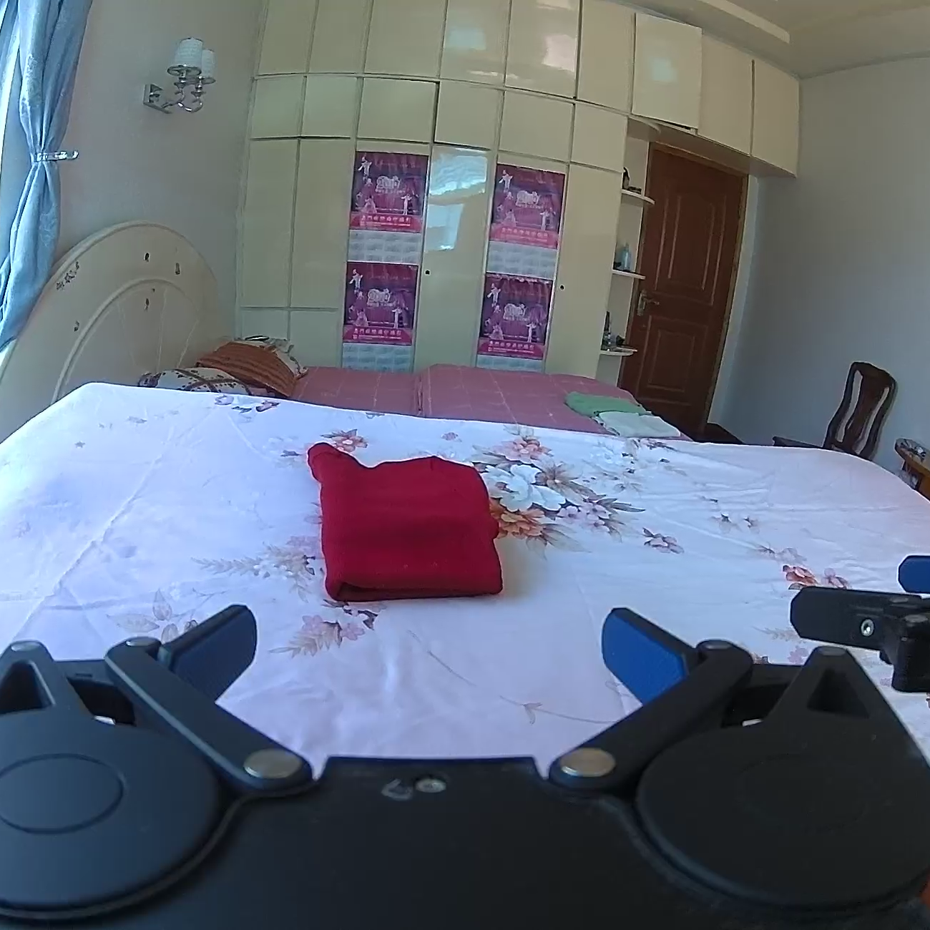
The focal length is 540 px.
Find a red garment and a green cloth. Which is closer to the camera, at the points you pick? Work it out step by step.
Red garment: at (403, 528), depth ≈ 51.8 cm
Green cloth: at (586, 405), depth ≈ 190.4 cm
Depths: 51.8 < 190.4
Closer to the camera: red garment
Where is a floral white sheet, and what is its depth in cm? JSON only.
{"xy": [129, 511], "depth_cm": 54.3}
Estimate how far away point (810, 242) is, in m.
2.392
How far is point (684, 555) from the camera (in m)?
0.583
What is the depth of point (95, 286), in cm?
115.6
